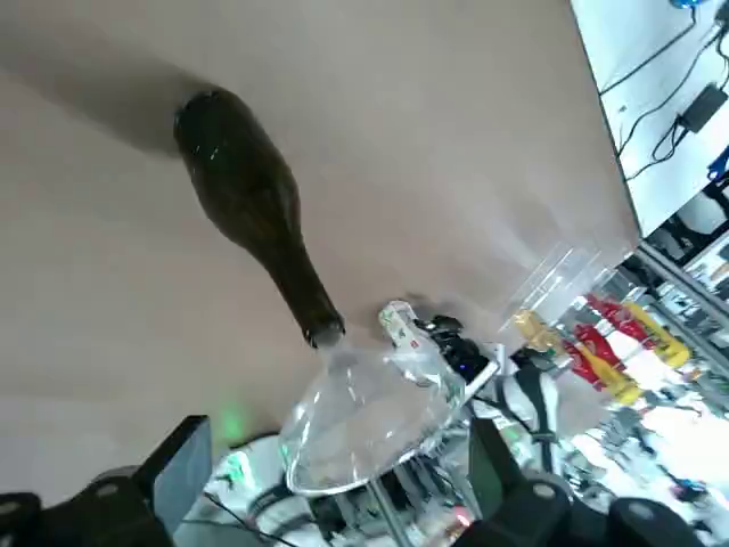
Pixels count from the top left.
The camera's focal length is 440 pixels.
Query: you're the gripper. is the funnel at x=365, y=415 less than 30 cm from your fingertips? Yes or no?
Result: Yes
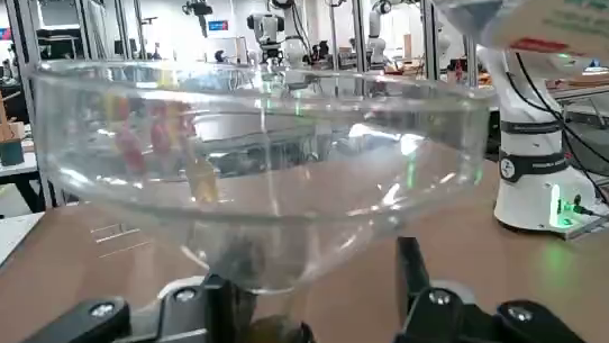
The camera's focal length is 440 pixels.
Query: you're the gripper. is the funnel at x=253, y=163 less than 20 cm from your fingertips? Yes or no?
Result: Yes
